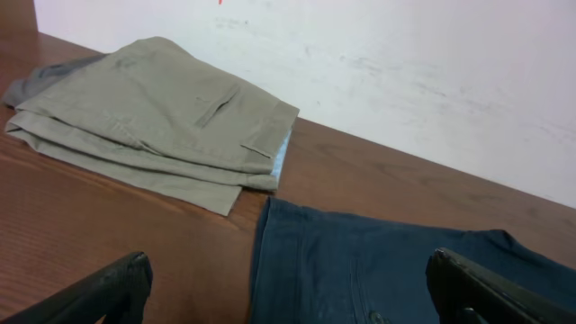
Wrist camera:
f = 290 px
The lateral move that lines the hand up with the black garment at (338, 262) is 53 mm to the right.
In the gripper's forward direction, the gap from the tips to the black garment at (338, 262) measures 168 mm.
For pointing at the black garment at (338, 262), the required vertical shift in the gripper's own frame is down.
